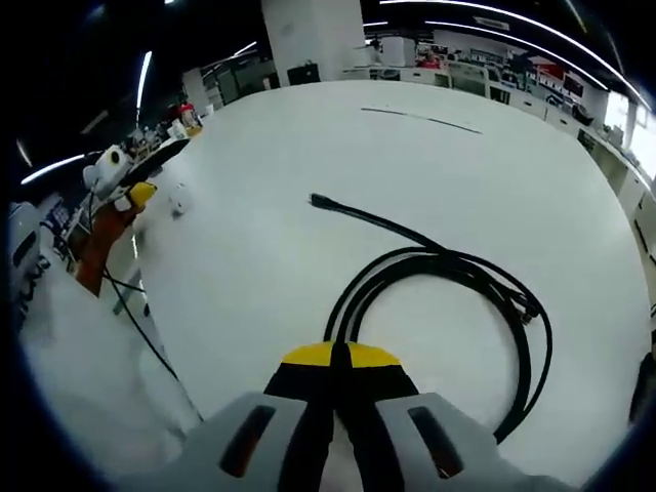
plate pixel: no plate in view
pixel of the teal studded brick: not in this picture
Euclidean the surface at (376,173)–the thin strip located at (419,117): 268 millimeters
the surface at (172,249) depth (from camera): 227 millimeters
